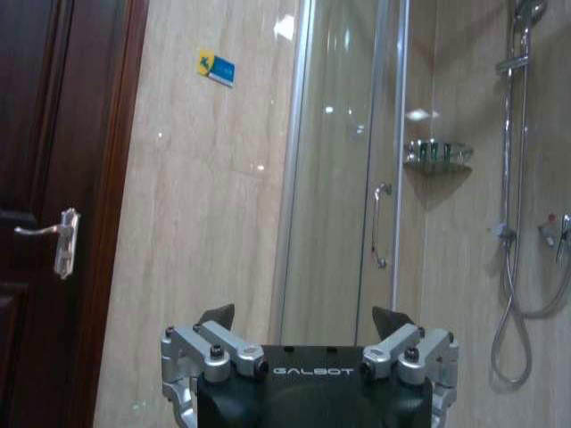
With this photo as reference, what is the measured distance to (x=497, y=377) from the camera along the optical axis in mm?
1161

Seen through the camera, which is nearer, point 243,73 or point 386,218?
point 386,218

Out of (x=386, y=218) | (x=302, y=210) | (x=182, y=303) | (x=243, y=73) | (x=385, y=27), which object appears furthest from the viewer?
(x=302, y=210)

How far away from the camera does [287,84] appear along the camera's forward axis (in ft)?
3.61

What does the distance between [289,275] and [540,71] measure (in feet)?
3.91

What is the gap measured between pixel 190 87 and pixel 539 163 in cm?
133.3

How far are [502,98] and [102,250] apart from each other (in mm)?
1598

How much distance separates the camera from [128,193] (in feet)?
2.68

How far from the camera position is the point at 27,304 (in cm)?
77.2

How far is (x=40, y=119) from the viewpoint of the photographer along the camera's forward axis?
0.80m

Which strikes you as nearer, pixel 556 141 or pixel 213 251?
pixel 213 251

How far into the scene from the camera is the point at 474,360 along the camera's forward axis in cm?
123.7

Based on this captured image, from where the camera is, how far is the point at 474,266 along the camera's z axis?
1.30 metres

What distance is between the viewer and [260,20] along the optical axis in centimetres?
104.7

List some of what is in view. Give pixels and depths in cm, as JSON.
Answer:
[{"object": "shower hose", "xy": [508, 268], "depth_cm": 116.7}, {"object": "metal handle", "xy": [66, 242], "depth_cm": 80.7}]

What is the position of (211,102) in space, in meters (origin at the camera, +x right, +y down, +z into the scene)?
(-0.259, -0.276, 0.945)

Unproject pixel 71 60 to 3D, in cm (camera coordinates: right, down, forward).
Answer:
(-63.5, -33.6, 83.5)

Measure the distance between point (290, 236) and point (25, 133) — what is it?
2.622ft
